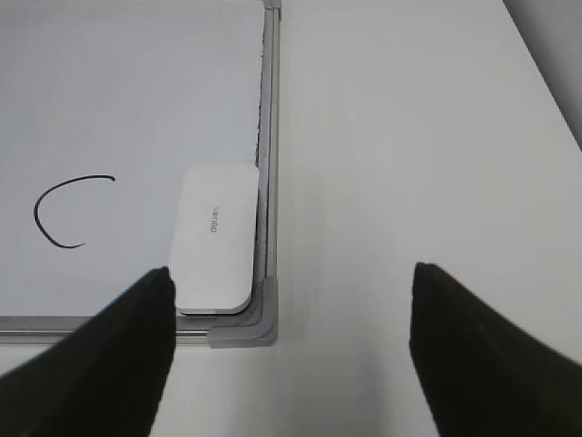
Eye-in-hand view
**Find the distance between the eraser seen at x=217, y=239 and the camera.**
about 13.5 inches

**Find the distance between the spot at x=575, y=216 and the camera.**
about 15.8 inches

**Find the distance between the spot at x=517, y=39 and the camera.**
about 21.2 inches

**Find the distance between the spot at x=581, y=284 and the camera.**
about 14.4 inches

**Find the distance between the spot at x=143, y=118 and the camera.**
about 18.0 inches

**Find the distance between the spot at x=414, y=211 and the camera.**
about 15.9 inches

